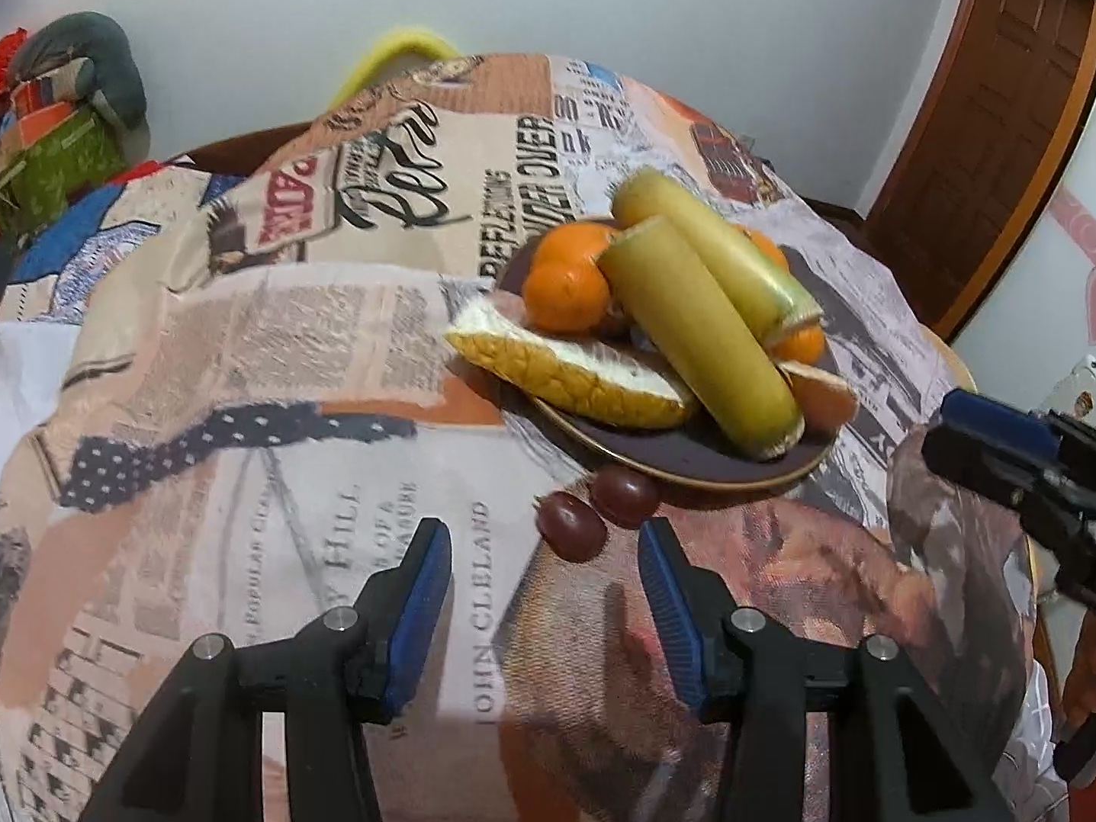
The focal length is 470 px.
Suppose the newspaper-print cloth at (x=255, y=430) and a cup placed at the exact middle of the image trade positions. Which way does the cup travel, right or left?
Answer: Left
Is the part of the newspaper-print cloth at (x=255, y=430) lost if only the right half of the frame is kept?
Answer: Yes
